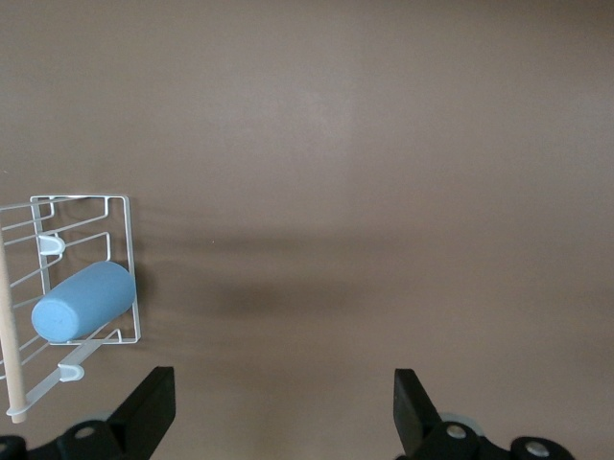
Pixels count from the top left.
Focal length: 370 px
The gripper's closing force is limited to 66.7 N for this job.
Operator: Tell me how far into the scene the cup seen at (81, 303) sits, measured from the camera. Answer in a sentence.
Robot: The z-distance from the camera to the cup seen at (81, 303) is 42.0 cm.
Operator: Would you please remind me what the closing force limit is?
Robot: 66.7 N
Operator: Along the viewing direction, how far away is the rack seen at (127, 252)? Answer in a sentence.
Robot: The z-distance from the camera to the rack seen at (127, 252) is 54.9 cm.
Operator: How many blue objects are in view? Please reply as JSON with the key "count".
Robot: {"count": 1}
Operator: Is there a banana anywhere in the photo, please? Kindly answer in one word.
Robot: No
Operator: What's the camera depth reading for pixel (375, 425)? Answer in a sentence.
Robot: The range from the camera to pixel (375, 425) is 62.9 cm.
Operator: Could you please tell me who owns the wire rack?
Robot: The photo can't show that.
